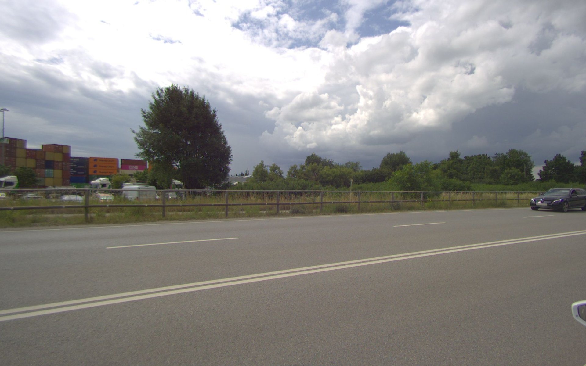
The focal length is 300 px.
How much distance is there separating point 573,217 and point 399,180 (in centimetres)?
1230

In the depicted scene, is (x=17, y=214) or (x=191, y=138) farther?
(x=191, y=138)

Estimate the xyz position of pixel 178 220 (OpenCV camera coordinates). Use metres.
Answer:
(-4.25, 1.25, 10.96)

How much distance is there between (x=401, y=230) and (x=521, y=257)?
3.69 metres

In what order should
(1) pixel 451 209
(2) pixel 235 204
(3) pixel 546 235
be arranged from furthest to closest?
1. (1) pixel 451 209
2. (2) pixel 235 204
3. (3) pixel 546 235

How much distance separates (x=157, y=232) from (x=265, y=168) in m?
31.7

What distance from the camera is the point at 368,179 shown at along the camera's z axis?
50.8 metres

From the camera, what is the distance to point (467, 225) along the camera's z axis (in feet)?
36.2

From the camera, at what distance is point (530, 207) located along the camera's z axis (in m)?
19.6

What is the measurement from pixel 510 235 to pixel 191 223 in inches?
400

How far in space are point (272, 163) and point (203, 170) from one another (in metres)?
10.1

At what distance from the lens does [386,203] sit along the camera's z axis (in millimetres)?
17762

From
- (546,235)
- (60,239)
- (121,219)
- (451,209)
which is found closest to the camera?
(60,239)

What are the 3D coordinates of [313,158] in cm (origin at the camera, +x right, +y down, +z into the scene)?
(359, -508, 5839)

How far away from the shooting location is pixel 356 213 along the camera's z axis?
14794mm

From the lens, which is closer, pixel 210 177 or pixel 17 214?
pixel 17 214

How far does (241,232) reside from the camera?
349 inches

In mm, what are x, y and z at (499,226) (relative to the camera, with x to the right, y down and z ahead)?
(7423, 1442, 10946)

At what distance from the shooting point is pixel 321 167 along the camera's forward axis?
173ft

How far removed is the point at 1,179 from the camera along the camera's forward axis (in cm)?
4870

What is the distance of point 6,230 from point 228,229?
6032mm

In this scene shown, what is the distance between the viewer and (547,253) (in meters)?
6.69
